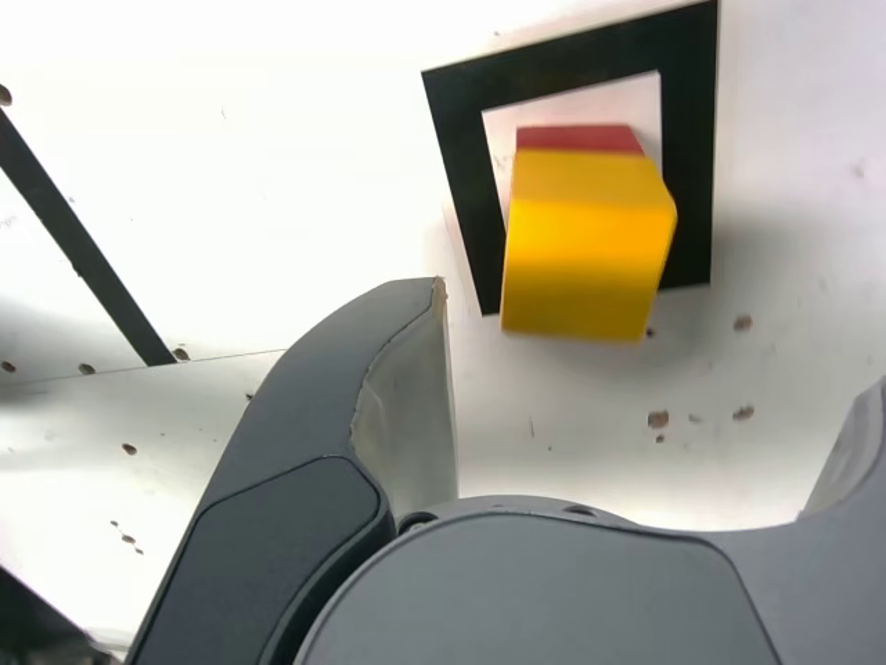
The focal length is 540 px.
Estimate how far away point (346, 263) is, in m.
0.242
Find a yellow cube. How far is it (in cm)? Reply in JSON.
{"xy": [587, 243], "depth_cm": 13.2}
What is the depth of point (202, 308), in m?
0.267
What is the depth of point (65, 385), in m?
0.316
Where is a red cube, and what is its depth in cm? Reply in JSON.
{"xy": [579, 139], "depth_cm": 18.1}
